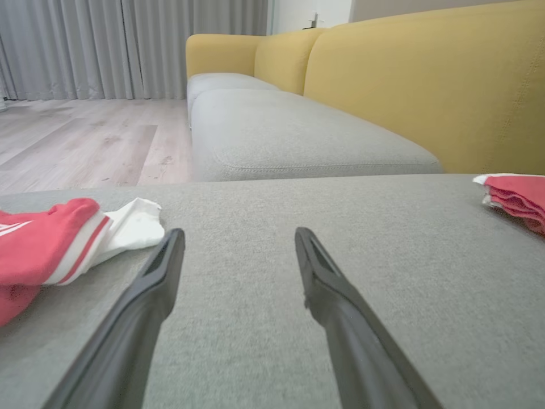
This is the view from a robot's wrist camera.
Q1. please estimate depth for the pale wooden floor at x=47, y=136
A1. Roughly 66.5 in.

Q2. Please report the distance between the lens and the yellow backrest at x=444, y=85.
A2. Roughly 29.4 in.

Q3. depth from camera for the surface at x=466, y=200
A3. Roughly 14.3 in.

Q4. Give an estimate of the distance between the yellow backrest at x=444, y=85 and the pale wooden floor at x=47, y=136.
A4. Roughly 84.8 in.

